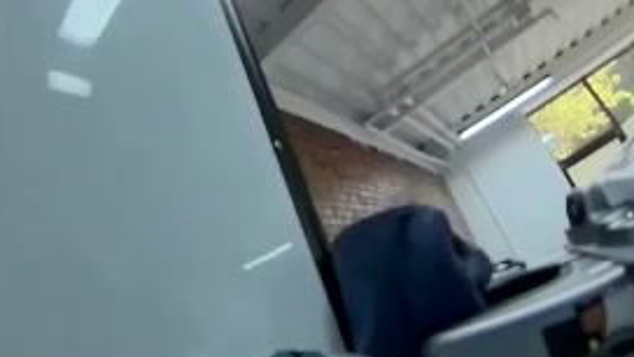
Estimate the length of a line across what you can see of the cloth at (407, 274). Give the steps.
Physical size ≈ 7.6 cm
Endpoints: (350, 332), (454, 228)
Size in the image = sqrt((454 - 350)^2 + (332 - 228)^2) = 147 px
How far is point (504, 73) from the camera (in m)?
3.624
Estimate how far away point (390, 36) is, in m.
2.511
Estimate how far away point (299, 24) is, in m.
1.958
